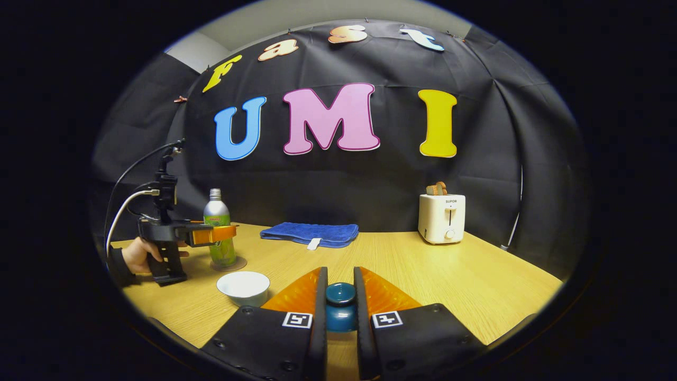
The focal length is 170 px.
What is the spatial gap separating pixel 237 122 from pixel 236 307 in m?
0.817

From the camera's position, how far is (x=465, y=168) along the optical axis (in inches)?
20.34

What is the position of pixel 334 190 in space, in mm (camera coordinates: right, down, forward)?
(-22, -18, 649)

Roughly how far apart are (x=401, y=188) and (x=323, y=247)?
1.206ft

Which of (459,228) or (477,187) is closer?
(459,228)

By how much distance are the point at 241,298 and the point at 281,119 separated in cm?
68.8

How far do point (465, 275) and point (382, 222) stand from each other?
43.1 cm

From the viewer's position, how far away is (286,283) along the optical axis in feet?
0.890

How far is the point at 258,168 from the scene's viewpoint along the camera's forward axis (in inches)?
26.56

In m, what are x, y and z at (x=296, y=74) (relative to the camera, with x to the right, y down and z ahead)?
(-0.189, -0.598, 0.541)

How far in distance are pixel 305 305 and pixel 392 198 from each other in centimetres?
58.5

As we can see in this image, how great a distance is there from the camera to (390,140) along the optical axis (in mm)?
561

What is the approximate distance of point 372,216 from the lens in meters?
0.650

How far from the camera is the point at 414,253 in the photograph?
40.3cm

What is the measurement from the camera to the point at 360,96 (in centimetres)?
53.0

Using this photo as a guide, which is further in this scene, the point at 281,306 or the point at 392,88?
the point at 392,88

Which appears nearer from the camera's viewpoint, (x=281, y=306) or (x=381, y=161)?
(x=281, y=306)

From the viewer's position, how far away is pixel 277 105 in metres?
0.588

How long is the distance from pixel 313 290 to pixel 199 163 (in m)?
1.051

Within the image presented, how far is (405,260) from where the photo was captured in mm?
364

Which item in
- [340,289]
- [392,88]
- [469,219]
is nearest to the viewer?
[340,289]

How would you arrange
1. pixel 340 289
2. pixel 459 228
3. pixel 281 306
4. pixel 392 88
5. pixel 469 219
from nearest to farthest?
pixel 281 306
pixel 340 289
pixel 459 228
pixel 392 88
pixel 469 219

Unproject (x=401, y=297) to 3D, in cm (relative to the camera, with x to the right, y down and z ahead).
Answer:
(3.9, 7.4, 8.3)
